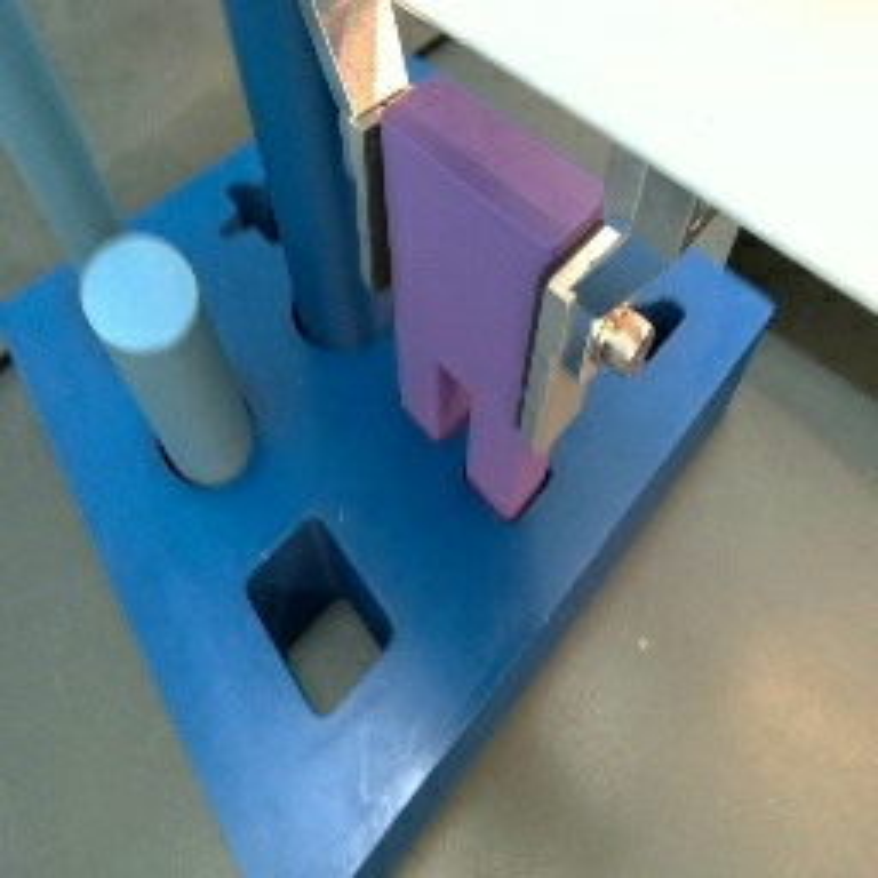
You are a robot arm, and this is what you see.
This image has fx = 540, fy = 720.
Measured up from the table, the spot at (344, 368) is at 0.050 m.
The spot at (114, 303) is 0.100 m above the table.
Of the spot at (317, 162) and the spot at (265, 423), the spot at (265, 423) is lower.
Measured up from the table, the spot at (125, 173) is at 0.031 m.
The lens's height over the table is 0.200 m.
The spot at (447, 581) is 0.050 m above the table.
